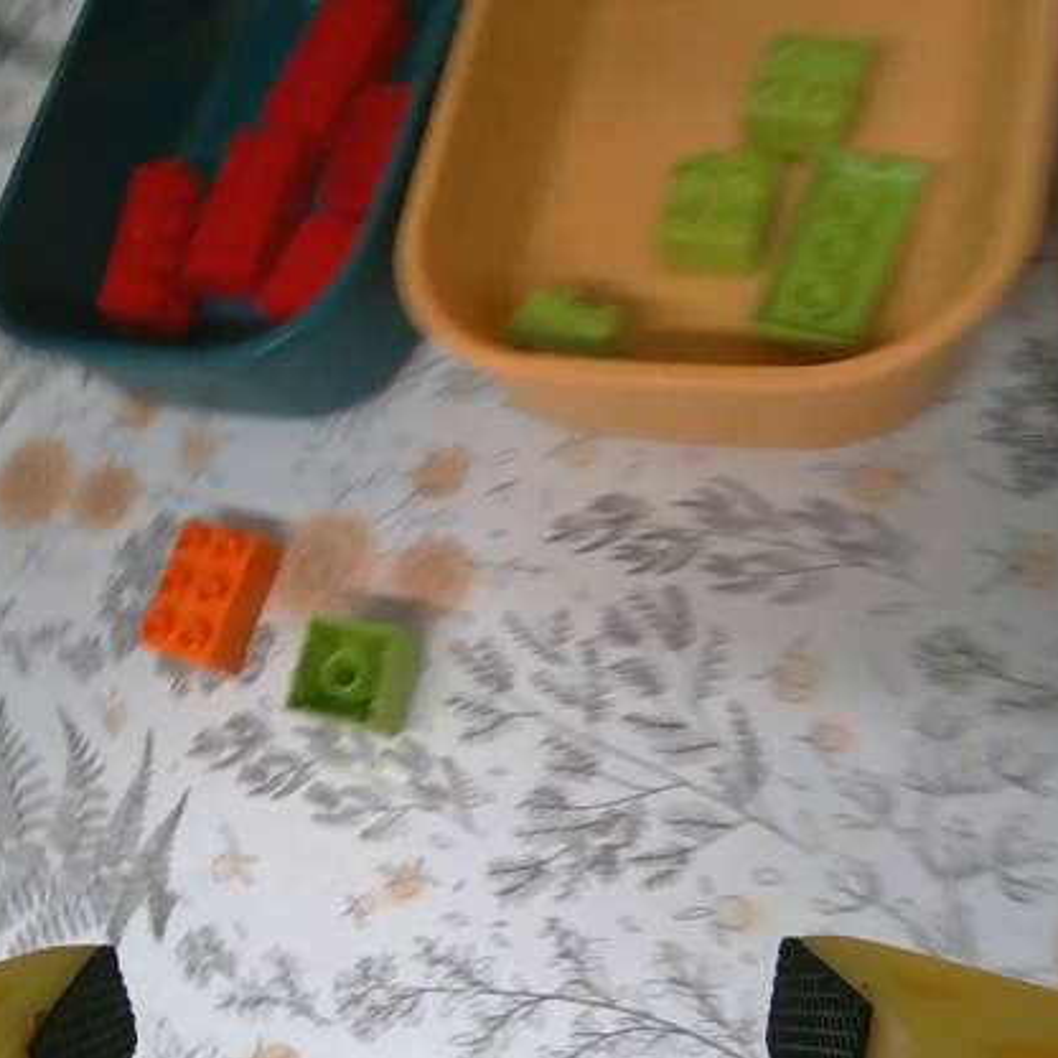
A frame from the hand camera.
Prompt: Is the green brick located at (x=352, y=670) too wide relative to a 7 centimeters gripper opening?
Response: No

Prompt: Should the teal tub located at (x=306, y=377) be slid right or left to be centred horizontally, assuming the camera doesn't move?
Response: Right

Prompt: With the red bricks as the fixed target, is the teal tub located at (x=306, y=377) moved down or up in the image?
Response: Up

Prompt: Judging by the image, which way, down or up, should the red bricks go to reach the green brick located at (x=352, y=670)?
Response: Down

